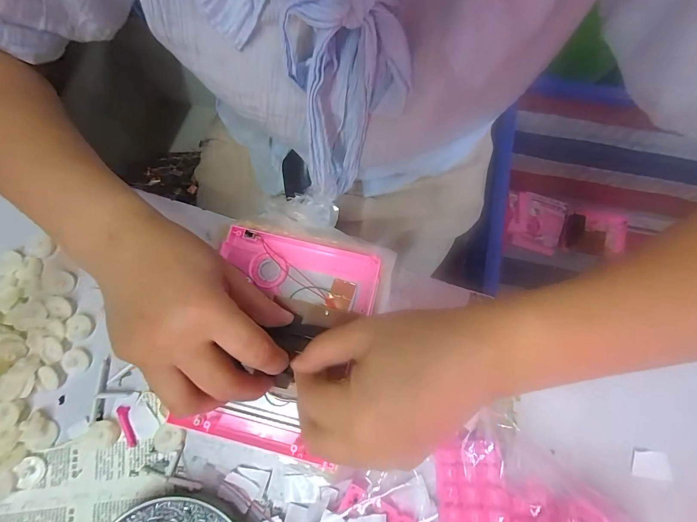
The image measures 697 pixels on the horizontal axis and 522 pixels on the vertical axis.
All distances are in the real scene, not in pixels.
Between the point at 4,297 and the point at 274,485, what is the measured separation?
30.0 centimetres

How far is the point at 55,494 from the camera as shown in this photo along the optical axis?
0.29 metres

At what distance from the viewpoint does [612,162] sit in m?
0.85

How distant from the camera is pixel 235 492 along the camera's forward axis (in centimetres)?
28.2

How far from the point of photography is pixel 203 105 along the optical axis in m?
0.97

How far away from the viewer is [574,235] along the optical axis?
3.245ft

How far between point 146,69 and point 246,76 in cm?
69.8

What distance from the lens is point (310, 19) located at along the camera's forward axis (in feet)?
0.61

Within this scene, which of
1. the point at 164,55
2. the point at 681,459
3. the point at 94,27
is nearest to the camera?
the point at 94,27

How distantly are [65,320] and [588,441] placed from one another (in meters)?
0.47

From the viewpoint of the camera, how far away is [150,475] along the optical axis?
0.28 meters

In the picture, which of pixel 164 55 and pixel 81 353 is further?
pixel 164 55

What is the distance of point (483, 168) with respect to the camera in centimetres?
47.3

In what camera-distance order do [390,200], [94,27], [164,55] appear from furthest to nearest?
1. [164,55]
2. [390,200]
3. [94,27]

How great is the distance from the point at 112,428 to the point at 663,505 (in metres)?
0.45

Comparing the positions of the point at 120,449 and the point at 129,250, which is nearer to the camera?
the point at 129,250

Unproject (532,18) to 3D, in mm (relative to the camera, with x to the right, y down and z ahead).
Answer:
(91, -120, 170)

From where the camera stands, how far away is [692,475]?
27.7 centimetres

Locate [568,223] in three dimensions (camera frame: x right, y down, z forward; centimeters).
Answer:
(63.8, -10.8, 99.4)

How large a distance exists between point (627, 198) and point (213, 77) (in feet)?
3.93

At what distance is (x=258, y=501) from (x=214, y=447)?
5.7 cm

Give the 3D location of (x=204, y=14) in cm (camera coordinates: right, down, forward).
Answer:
(-9.0, -15.3, 21.4)
